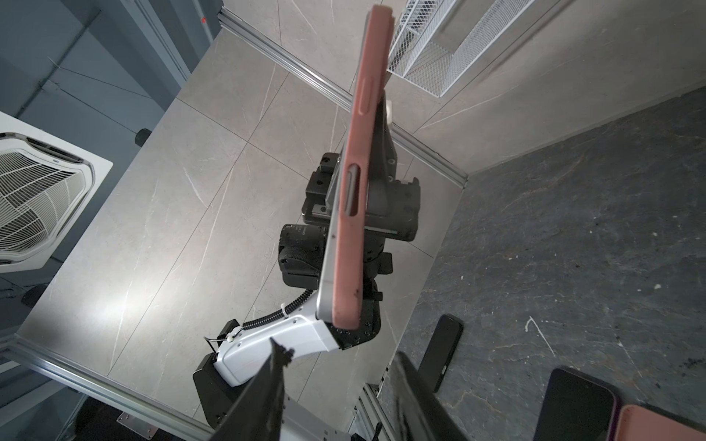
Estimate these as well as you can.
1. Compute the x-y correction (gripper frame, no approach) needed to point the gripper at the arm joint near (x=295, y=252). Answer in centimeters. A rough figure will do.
left 4 cm / down 6 cm
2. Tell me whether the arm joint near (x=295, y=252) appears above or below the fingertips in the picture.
above
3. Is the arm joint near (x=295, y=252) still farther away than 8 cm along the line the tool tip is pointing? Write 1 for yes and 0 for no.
1
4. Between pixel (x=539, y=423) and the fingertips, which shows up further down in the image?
pixel (x=539, y=423)
